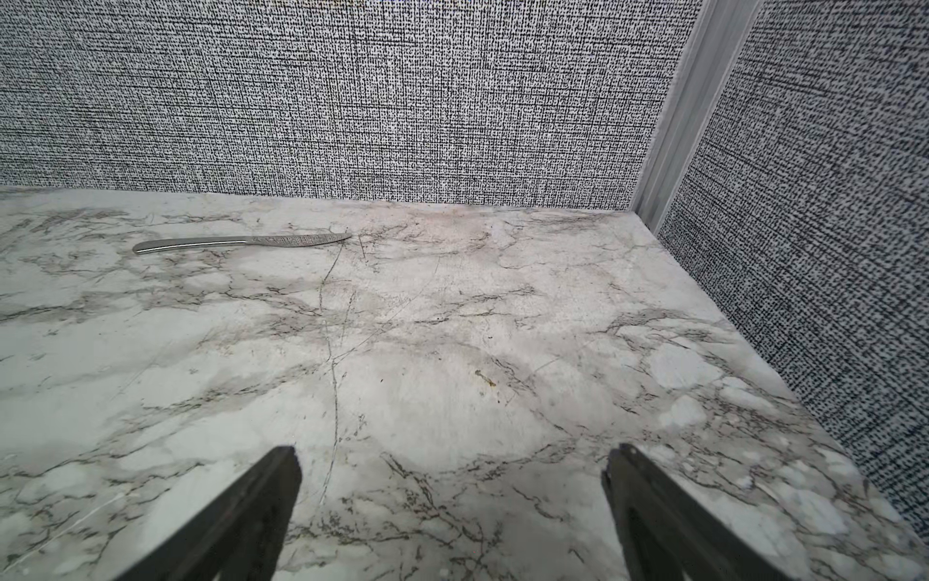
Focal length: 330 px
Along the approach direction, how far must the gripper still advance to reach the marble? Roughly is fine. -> Roughly 6 inches.
